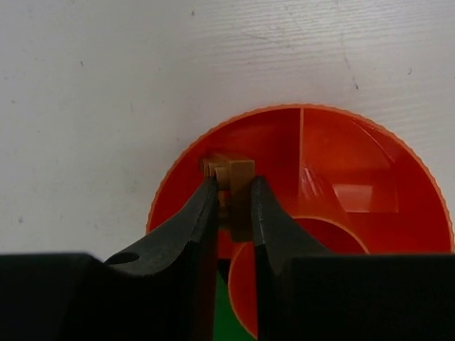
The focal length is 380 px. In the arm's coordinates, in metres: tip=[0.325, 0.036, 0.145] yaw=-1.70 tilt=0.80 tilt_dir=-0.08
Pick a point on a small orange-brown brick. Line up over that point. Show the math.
Small orange-brown brick: pixel (229, 169)
Spot straight below the gripper: (237, 185)
Gap right in the picture ≈ -0.002 m
Gap up in the picture ≈ 0.008 m
Picture right, in the arm's axes = (cos(yaw), sin(yaw)) = (cos(-1.70), sin(-1.70)) = (-0.129, -0.992)
Picture up, in the arm's axes = (-sin(yaw), cos(yaw)) = (0.992, -0.129)
Move = gap right × picture right + gap up × picture up = -0.002 × (-0.129, -0.992) + 0.008 × (0.992, -0.129) = (0.008, 0.001) m
New position = tip + move = (0.325, 0.036) + (0.008, 0.001) = (0.333, 0.037) m
Distance to move = √(0.008² + 0.001²) = 0.008 m
Lined up to begin with (within 0.02 m)? 0.008 < 0.02, so yes
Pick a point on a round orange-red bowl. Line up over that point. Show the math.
Round orange-red bowl: pixel (363, 143)
Spot straight below the gripper: (237, 185)
Gap right in the picture ≈ 0.071 m
Gap up in the picture ≈ 0.007 m
Picture right, in the arm's axes = (cos(yaw), sin(yaw)) = (cos(-1.70), sin(-1.70)) = (-0.129, -0.992)
Picture up, in the arm's axes = (-sin(yaw), cos(yaw)) = (0.992, -0.129)
Move = gap right × picture right + gap up × picture up = 0.071 × (-0.129, -0.992) + 0.007 × (0.992, -0.129) = (-0.002, -0.071) m
New position = tip + move = (0.325, 0.036) + (-0.002, -0.071) = (0.323, -0.035) m
Distance to move = √((-0.002)² + (-0.071)²) = 0.071 m
Lined up to begin with (within 0.02 m)? 0.071 ≥ 0.02, so no
